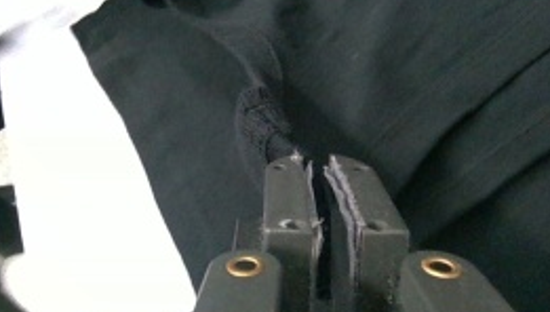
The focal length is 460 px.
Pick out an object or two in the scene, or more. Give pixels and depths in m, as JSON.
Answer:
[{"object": "garment", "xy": [475, 41], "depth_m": 0.174}]

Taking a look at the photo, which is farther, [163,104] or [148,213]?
[163,104]

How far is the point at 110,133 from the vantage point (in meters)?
0.251

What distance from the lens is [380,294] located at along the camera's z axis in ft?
0.260

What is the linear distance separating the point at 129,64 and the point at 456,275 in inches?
9.67

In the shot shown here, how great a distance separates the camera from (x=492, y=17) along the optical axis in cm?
17.6

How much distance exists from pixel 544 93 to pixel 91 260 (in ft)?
0.639

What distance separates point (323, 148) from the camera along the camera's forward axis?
0.568ft

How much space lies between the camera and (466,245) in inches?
4.91

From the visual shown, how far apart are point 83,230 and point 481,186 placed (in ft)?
0.594

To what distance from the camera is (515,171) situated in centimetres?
12.8

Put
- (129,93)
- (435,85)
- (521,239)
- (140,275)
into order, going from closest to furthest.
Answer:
(521,239) → (435,85) → (140,275) → (129,93)

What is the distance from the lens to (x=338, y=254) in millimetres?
91

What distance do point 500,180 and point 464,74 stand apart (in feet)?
0.170

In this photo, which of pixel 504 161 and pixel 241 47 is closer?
pixel 504 161

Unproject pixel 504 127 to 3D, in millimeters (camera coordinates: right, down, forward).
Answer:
(72, -9, 144)

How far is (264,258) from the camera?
7.2cm

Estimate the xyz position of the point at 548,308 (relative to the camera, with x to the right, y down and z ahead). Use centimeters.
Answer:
(6.0, 3.3, 10.0)
